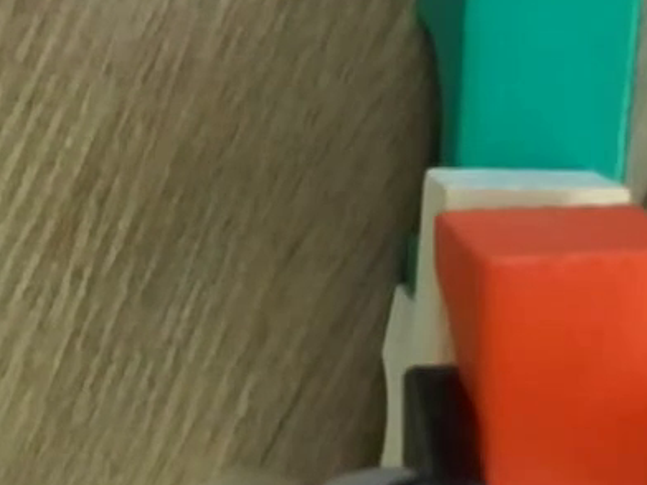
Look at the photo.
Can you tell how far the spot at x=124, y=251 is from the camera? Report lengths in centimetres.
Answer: Approximately 21.8cm.
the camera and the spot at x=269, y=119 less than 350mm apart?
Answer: Yes.
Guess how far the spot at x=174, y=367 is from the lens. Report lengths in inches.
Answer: It's 8.9in away.
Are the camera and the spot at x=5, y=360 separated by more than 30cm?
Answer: No.
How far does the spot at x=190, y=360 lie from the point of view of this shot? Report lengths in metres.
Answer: Roughly 0.225m from the viewpoint.
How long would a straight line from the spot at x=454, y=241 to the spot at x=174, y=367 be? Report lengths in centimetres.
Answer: They're about 7.9cm apart.
